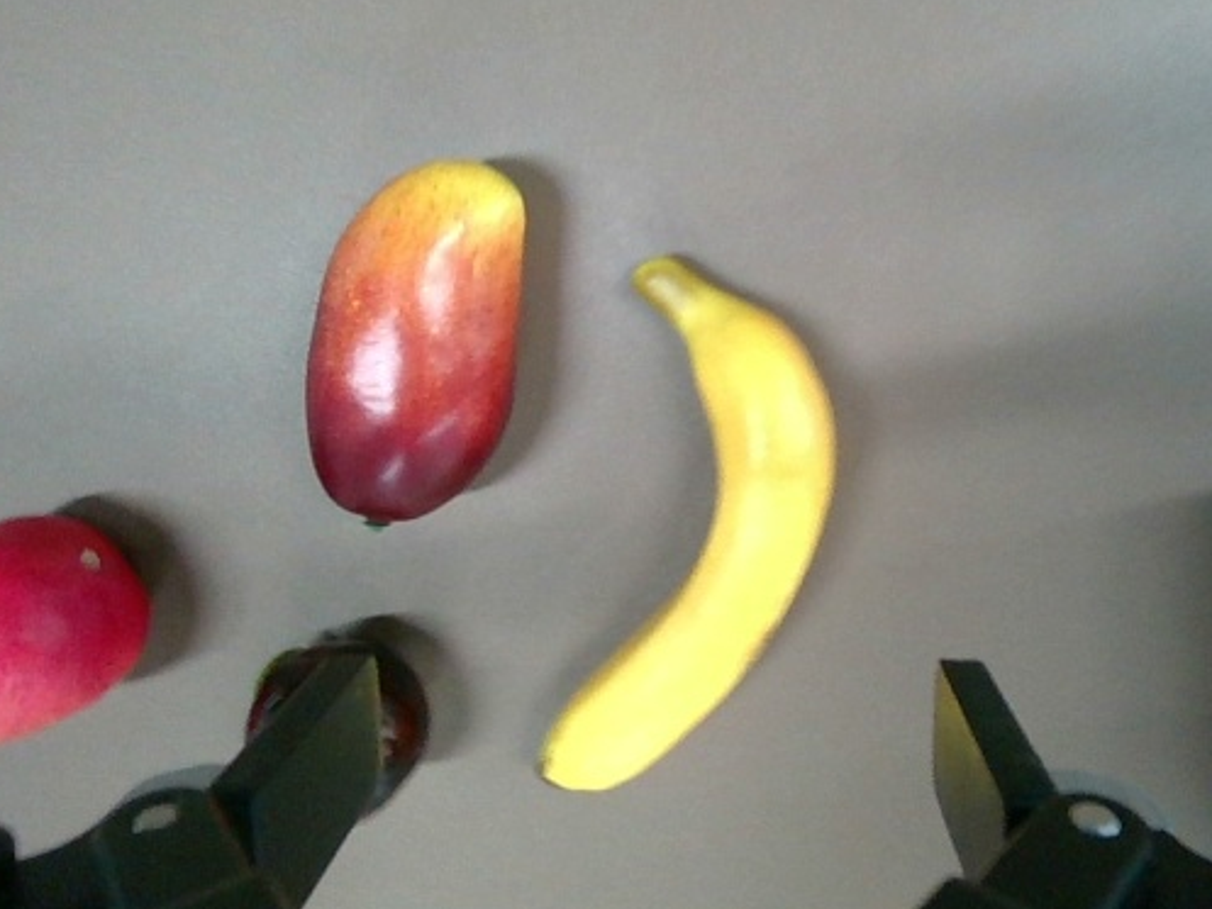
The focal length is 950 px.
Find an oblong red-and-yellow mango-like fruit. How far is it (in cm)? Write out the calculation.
Position in the image: (415, 371)
Opposite edges: (401, 519), (427, 164)
Apparent size = sqrt((427 - 401)**2 + (519 - 164)**2) = 356 px
Actual size ~ 11.5 cm
Depth = focal length * actual size / apparent size = 950 * 11.5 / 356 = 30.7 cm
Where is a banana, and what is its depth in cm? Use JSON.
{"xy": [732, 525], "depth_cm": 30.1}
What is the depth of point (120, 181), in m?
0.34
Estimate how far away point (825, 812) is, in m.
0.35
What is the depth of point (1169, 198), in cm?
30.8
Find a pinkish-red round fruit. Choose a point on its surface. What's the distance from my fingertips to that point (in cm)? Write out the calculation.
Where the fingertips would meet: pixel (655, 708), depth ~ 16.4 cm
Pinkish-red round fruit: pixel (25, 629), depth ~ 31.1 cm
Ahead = object depth - fingertip depth = 31.1 - 16.4 = 14.7 cm
Right of the fingertips ~ -21.9 cm
Down from the fingertips ~ 3.0 cm
Straight-line distance = sqrt(ahead**2 + right**2 + down**2) = sqrt(14.7**2 + (-21.9)**2 + 3.0**2) = 26.5 cm
